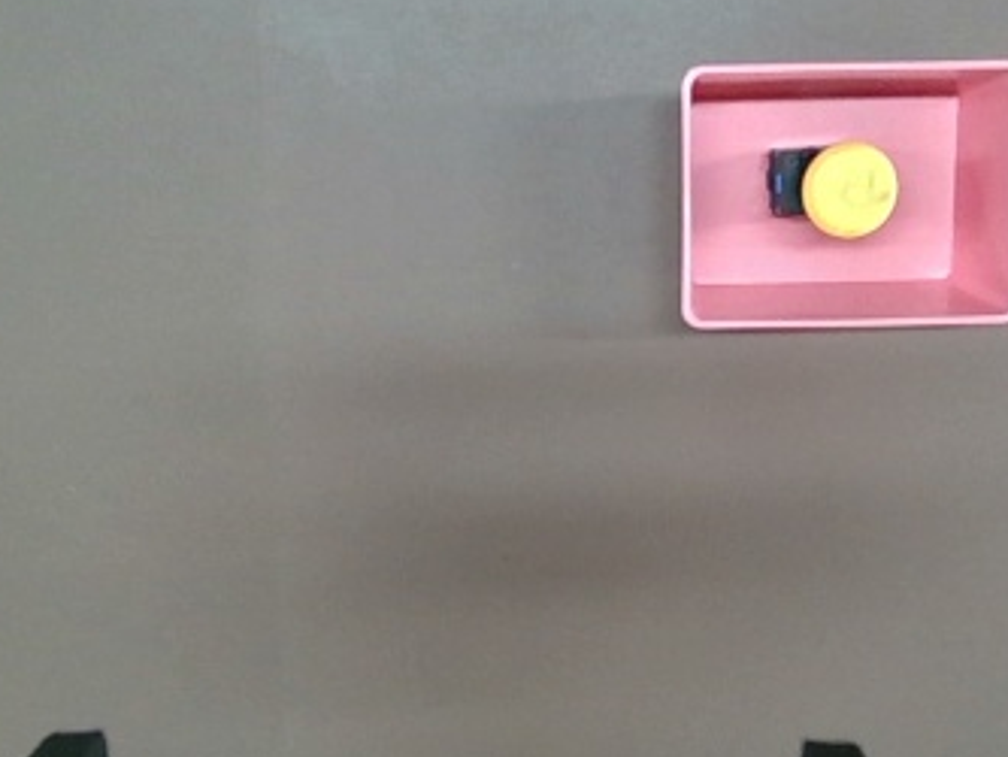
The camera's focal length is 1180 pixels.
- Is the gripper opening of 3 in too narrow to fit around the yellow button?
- no
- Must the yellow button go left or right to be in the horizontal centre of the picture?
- left
